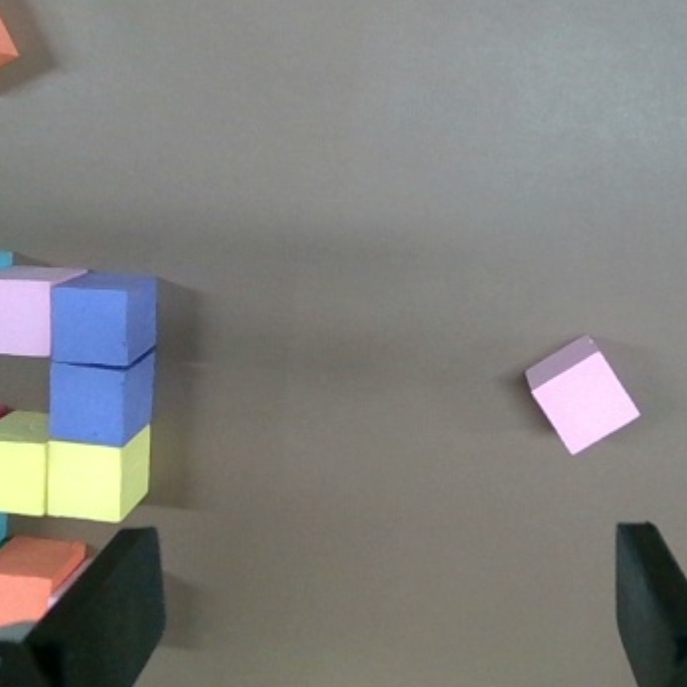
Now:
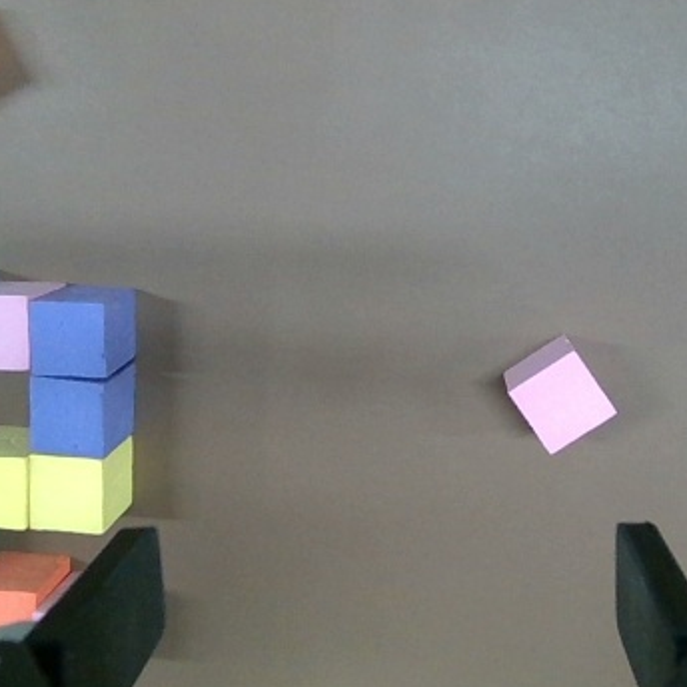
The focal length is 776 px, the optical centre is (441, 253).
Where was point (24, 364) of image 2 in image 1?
[46, 350]
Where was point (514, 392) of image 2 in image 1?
[536, 391]
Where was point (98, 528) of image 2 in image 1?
[115, 515]
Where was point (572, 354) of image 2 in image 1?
[596, 355]
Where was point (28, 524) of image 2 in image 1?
[45, 510]
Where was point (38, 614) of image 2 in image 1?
[51, 602]
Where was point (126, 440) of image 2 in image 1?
[145, 428]
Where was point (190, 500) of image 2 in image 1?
[207, 490]
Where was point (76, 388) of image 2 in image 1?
[97, 375]
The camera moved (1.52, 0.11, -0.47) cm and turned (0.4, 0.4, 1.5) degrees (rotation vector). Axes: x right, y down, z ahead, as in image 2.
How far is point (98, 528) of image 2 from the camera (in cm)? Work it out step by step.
Match in image 1: (115, 515)
Lens distortion: small
Corrected for the turn = (115, 515) rotated by (-0.4, -0.4, -1.5) degrees = (115, 530)
Parallax in x = 115 - 98 = 17 px
Pixels from centre = 115 - 441 = -326 px
Depth = (focal length × move right - pixels from centre × move ahead) / parallax = (776 × 1.52 - (-326) × (-0.47)) / 17 = (1179.52 - 153.22) / 17 = 1026.3 / 17 = 60.4 cm
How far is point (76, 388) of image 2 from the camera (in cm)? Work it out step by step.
Match in image 1: (97, 375)
Lens distortion: small
Corrected for the turn = (97, 375) rotated by (-0.4, -0.4, -1.5) degrees = (93, 390)
Parallax in x = 93 - 76 = 17 px
Pixels from centre = 93 - 441 = -348 px
Depth = (focal length × move right - pixels from centre × move ahead) / parallax = (776 × 1.52 - (-348) × (-0.47)) / 17 = (1179.52 - 163.56) / 17 = 1015.96 / 17 = 59.8 cm
